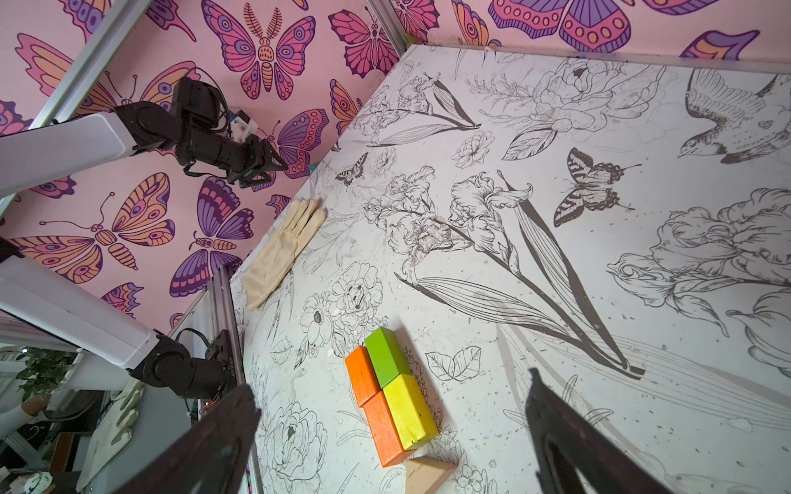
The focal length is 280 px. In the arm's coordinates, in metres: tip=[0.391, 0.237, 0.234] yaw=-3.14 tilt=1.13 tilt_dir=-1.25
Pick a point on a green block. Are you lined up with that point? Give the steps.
Green block: at (388, 361)
Spot straight below the gripper: (525, 422)
Error right in the picture ~ -0.131 m
Error up in the picture ~ 0.056 m
Picture right, in the arm's axes = (cos(yaw), sin(yaw)) = (cos(-3.14), sin(-3.14)) = (-1.000, -0.002)
Picture up, in the arm's axes = (-sin(yaw), cos(yaw)) = (0.002, -1.000)
Move = error right * picture right + error up * picture up = -0.131 * (-1.000, -0.002) + 0.056 * (0.002, -1.000) = (0.131, -0.056) m
Goal = tip + move = (0.391, 0.237) + (0.131, -0.056) = (0.522, 0.181) m
Length of the move = sqrt(0.131**2 + (-0.056)**2) = 0.142 m
Lined up (within 0.02 m)? 0.142 >= 0.02, so no
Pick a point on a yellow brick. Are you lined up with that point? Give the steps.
Yellow brick: at (413, 419)
Spot straight below the gripper: (525, 422)
Error right in the picture ~ -0.101 m
Error up in the picture ~ 0.002 m
Picture right, in the arm's axes = (cos(yaw), sin(yaw)) = (cos(-3.14), sin(-3.14)) = (-1.000, -0.002)
Picture up, in the arm's axes = (-sin(yaw), cos(yaw)) = (0.002, -1.000)
Move = error right * picture right + error up * picture up = -0.101 * (-1.000, -0.002) + 0.002 * (0.002, -1.000) = (0.101, -0.002) m
Goal = tip + move = (0.391, 0.237) + (0.101, -0.002) = (0.492, 0.235) m
Length of the move = sqrt(0.101**2 + (-0.002)**2) = 0.101 m
Lined up (within 0.02 m)? 0.101 >= 0.02, so no
